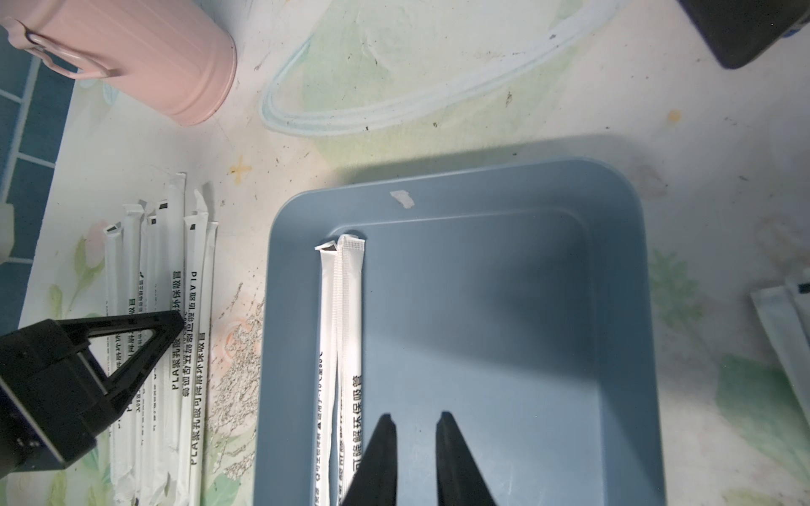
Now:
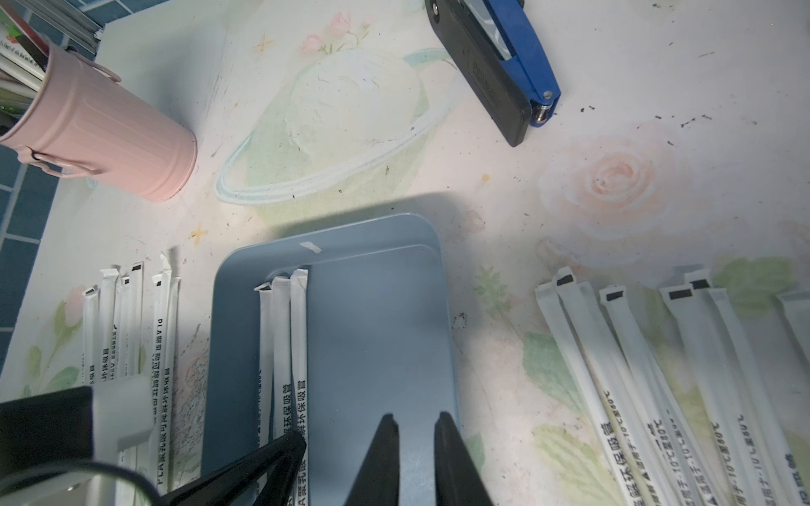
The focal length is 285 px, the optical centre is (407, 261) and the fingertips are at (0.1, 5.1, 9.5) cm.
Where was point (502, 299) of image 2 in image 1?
[688, 302]
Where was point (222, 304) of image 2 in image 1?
[278, 263]
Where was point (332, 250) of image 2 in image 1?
[427, 206]
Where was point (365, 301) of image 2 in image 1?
[469, 281]
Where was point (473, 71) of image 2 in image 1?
out of view
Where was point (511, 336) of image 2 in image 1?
[700, 356]
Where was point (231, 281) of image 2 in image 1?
[289, 234]
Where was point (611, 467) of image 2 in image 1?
out of view
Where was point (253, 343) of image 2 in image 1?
[312, 317]
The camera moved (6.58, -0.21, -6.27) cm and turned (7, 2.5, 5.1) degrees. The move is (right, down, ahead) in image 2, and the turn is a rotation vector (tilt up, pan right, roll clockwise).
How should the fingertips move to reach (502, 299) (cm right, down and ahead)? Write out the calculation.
Same point in image 1: (688, 302)
Lens distortion: small
Without the rotation = (688, 302) rotated by (-7, -2.5, -5.1) degrees = (674, 311)
Disparity in x = 674 - 502 = 172 px
Pixels from centre = 674 - 407 = 267 px
Depth = (focal length * move right - pixels from centre * move ahead) / disparity = (285 * 6.58 - 267 * (-6.27)) / 172 = (1875.3 - (-1674.09)) / 172 = 3549.39 / 172 = 20.6 cm
Right of the camera: about 6.9 cm
Down from the camera: about 2.6 cm
From the fingertips = (right, down, depth) - fingertips = (6.9, 2.6, 20.6) - (0.1, 5.1, 9.5) = (6.8, -2.5, 11.1) cm
Would the fingertips close on that exact spot? no
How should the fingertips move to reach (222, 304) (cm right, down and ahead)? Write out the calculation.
Same point in image 1: (278, 263)
Lens distortion: small
Without the rotation = (278, 263) rotated by (-7, -2.5, -5.1) degrees = (263, 311)
Disparity in x = 263 - 222 = 41 px
Pixels from centre = 263 - 407 = -144 px
Depth = (focal length * move right - pixels from centre * move ahead) / disparity = (285 * 6.58 - (-144) * (-6.27)) / 41 = (1875.3 - 902.88) / 41 = 972.42 / 41 = 23.7 cm
Right of the camera: about -15.4 cm
Down from the camera: about 3.4 cm
From the fingertips = (right, down, depth) - fingertips = (-15.4, 3.4, 23.7) - (0.1, 5.1, 9.5) = (-15.5, -1.7, 14.2) cm
Would the fingertips close on that exact spot? no
